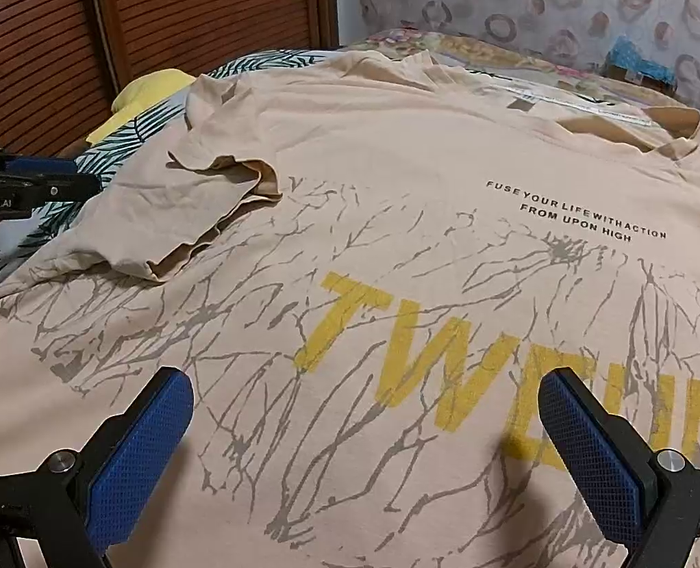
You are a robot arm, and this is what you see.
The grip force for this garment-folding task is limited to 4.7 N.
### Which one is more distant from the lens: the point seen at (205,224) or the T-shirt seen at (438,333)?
the point seen at (205,224)

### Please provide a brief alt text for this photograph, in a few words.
Robot gripper above a printed beige T-shirt

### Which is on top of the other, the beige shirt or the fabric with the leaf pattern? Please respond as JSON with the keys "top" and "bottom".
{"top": "beige shirt", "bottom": "leaf-patterned fabric"}

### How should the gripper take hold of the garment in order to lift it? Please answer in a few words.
Pinch a raised fabric fold gently.

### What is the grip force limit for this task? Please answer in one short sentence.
The grip force limit is 4.7 N.

